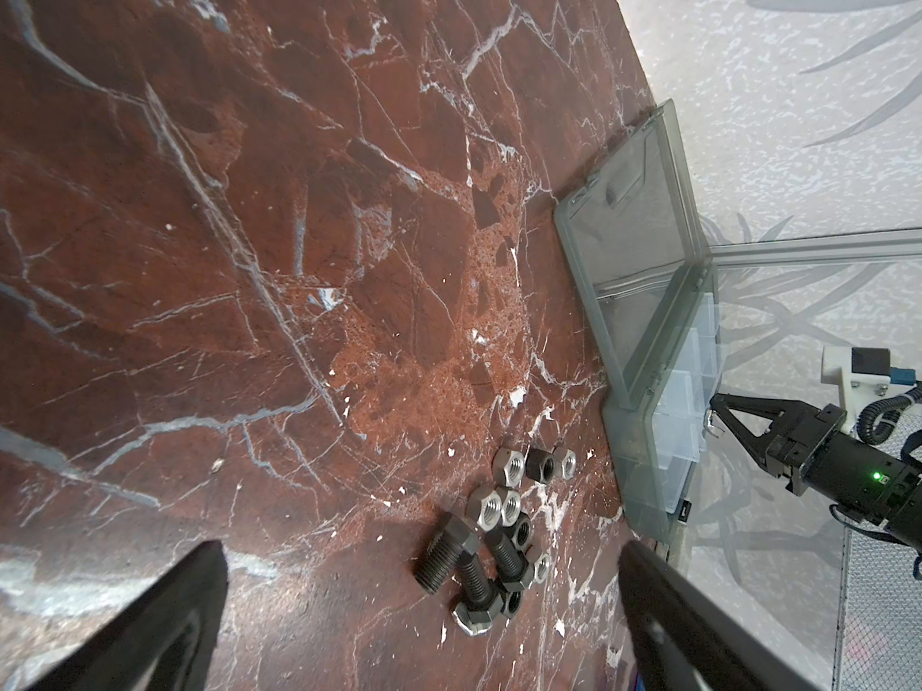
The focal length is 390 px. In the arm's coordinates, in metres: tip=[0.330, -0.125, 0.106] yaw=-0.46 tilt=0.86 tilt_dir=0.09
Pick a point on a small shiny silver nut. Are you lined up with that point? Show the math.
Small shiny silver nut: pixel (483, 505)
Where the gripper would land if it went straight down: (256, 462)
Offset right in the image: about 0.146 m
Offset up in the image: about -0.061 m
Image right, in the arm's axes = (cos(yaw), sin(yaw)) = (cos(-0.46), sin(-0.46)) = (0.896, -0.444)
Image up, in the arm's axes = (-sin(yaw), cos(yaw)) = (0.444, 0.896)
Move = offset right * image right + offset up * image up = 0.146 * (0.896, -0.444) + (-0.061) * (0.444, 0.896) = (0.104, -0.119) m
New position = tip + move = (0.330, -0.125) + (0.104, -0.119) = (0.434, -0.244) m
Length of the move = sqrt(0.104^2 + (-0.119)^2) = 0.158 m
Lined up (within 0.02 m)? 0.158 >= 0.02, so no
